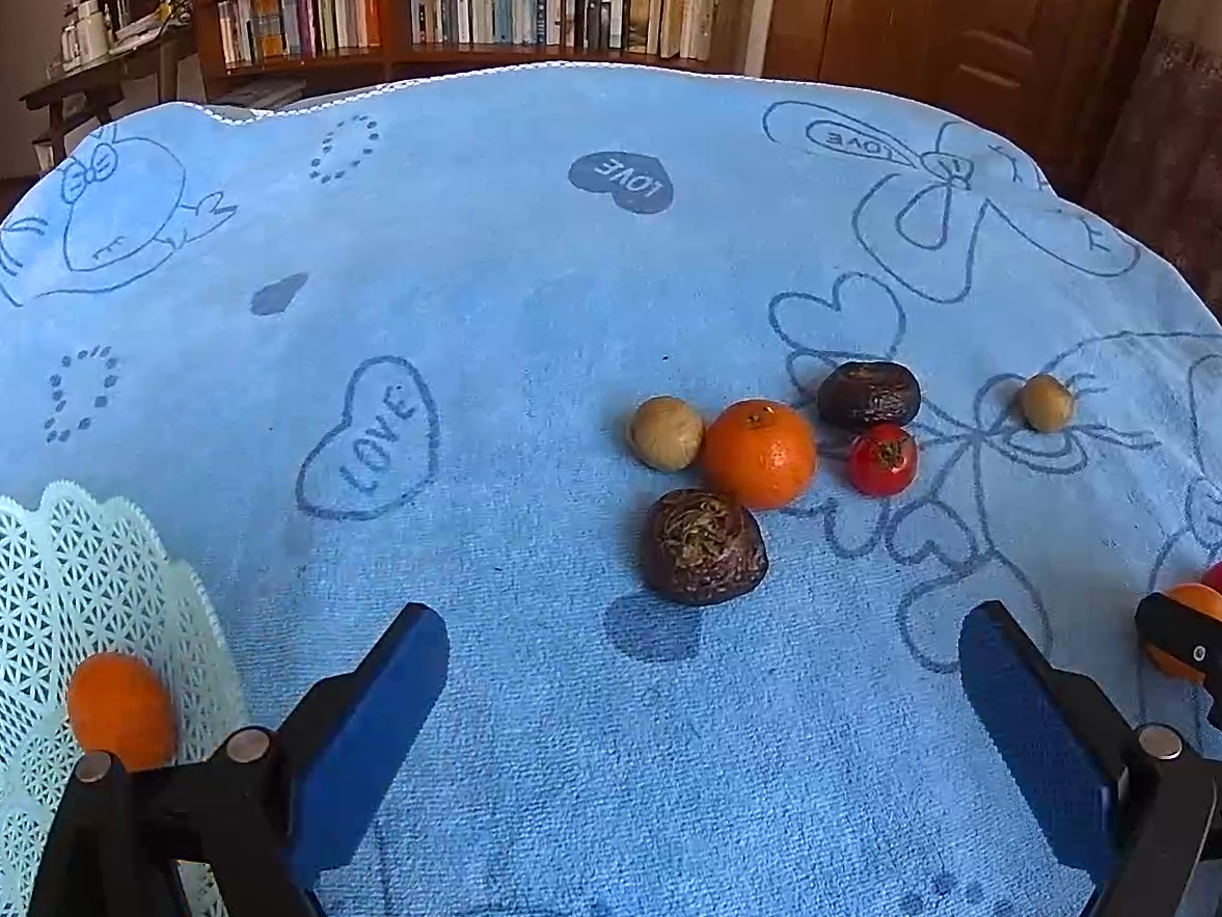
[request] To touch the tan round fruit seen at [666, 431] and then the lone tan fruit seen at [1048, 404], should the gripper travel to the right or left?
a: right b: left
[reply] a
[request] Suppose a calibration error shifted a marker from the tan round fruit seen at [666, 431] to the small tomato seen at [880, 461]. In which direction is the shift, left or right?
a: right b: left
[reply] a
[request] From the camera's own point of view, is the small tomato seen at [880, 461] toward its left or right?
a: right b: left
[reply] a
